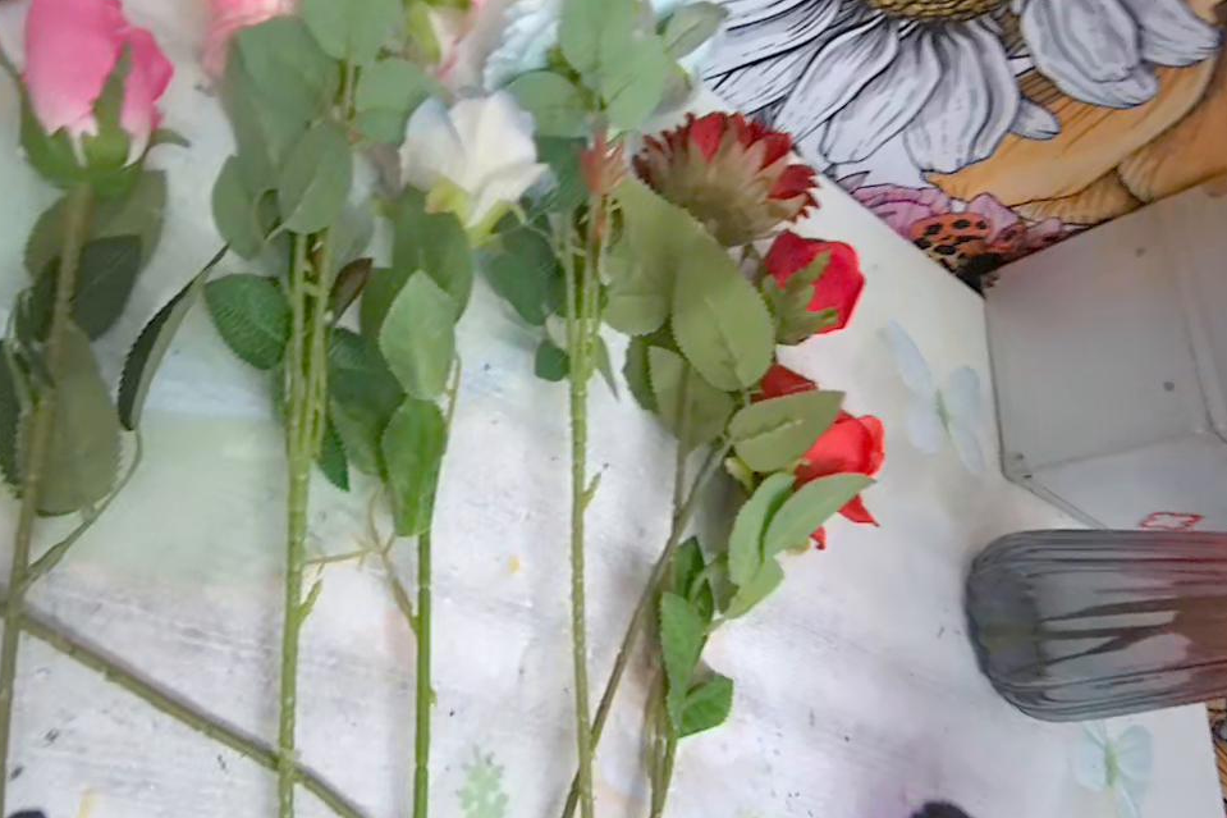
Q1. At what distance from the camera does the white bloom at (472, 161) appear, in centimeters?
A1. 33.6 centimeters

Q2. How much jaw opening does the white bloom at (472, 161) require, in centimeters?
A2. 4.8 centimeters

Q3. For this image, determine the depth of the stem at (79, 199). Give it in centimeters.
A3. 27.8 centimeters

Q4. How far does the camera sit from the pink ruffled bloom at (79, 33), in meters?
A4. 0.267 meters

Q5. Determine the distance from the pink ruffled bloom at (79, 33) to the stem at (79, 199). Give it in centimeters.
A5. 4.7 centimeters

